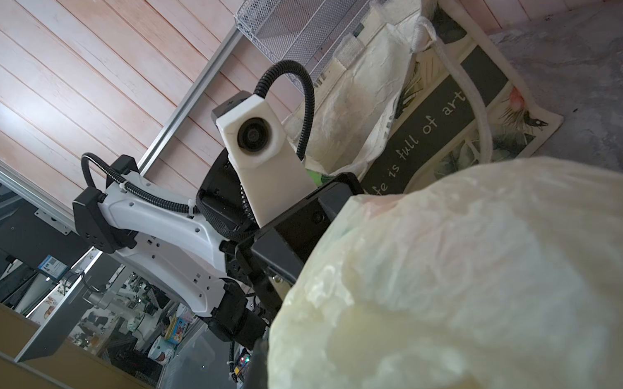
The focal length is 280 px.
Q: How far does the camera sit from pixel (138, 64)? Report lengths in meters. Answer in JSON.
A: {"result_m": 0.649}
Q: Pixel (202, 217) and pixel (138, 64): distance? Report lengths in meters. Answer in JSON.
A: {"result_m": 0.563}
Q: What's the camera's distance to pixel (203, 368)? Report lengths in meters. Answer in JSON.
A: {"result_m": 0.696}
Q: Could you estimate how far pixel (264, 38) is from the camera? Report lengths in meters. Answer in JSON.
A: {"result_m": 0.622}
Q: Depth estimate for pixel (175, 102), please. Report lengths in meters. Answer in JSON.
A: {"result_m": 0.691}
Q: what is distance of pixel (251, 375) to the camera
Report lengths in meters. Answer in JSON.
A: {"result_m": 0.072}
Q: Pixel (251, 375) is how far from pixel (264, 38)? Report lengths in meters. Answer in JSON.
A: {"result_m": 0.674}
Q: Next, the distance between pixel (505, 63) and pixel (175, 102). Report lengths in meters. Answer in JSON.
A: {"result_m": 0.677}
